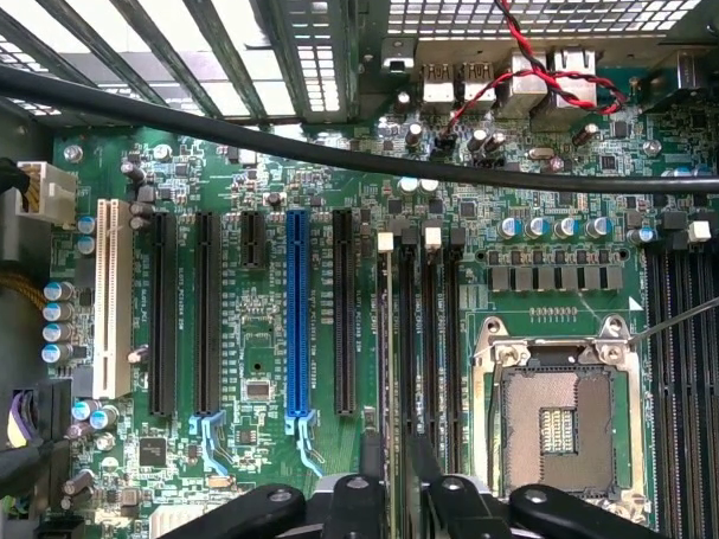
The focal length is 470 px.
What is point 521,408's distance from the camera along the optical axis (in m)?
0.208

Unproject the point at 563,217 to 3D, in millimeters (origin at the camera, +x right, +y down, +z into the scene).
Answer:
(94, -24, 215)

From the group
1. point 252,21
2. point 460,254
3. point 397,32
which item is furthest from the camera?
point 460,254

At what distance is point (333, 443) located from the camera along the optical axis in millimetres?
208

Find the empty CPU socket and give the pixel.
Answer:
(562, 416)

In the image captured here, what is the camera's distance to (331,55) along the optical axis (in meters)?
0.160

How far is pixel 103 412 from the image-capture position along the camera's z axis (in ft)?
0.659

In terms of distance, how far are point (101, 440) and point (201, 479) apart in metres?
0.048

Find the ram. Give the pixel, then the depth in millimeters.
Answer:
[384,352], 210 millimeters

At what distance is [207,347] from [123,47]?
0.396 feet

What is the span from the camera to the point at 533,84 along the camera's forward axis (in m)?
0.191

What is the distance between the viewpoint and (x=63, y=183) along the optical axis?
0.205 meters

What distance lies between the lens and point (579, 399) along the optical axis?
0.208 metres

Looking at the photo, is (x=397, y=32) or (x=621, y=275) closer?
(x=397, y=32)

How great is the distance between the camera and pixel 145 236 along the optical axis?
213mm

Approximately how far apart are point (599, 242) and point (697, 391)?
8.0cm

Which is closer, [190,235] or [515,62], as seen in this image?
[515,62]

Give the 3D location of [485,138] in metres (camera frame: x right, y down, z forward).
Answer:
(0.056, -0.059, 0.208)

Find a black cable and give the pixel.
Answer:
[335, 154]

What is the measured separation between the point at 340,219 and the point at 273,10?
0.310ft
